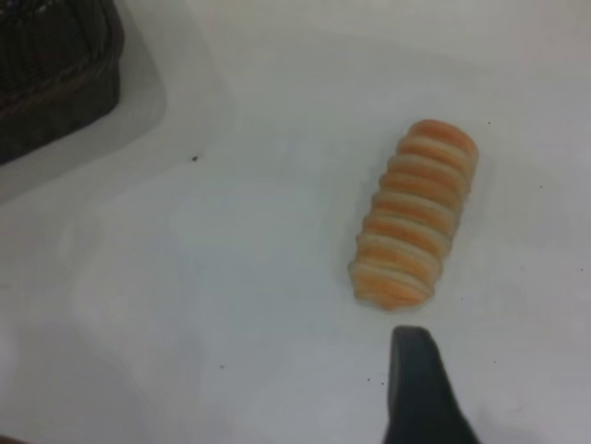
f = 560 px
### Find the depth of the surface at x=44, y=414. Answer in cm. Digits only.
42.0

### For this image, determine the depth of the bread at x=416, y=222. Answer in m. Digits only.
0.389

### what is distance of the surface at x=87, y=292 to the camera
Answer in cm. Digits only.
45.0

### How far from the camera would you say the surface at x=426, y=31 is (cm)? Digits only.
49.3

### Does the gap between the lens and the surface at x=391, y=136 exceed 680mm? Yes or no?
No.

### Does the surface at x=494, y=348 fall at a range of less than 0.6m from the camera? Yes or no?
Yes.

